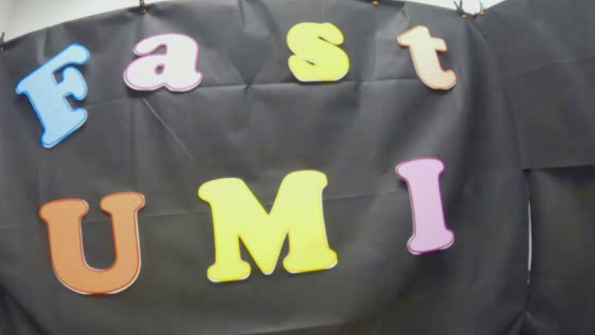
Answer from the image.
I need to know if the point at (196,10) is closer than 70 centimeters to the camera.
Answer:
Nope
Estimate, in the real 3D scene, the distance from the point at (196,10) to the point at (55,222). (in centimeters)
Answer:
96.5 centimeters
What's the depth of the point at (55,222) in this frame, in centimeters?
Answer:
77.9 centimeters
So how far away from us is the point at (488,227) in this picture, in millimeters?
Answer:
1023 millimeters
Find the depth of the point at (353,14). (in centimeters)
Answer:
122.0 centimeters
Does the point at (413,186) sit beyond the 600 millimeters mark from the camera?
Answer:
Yep
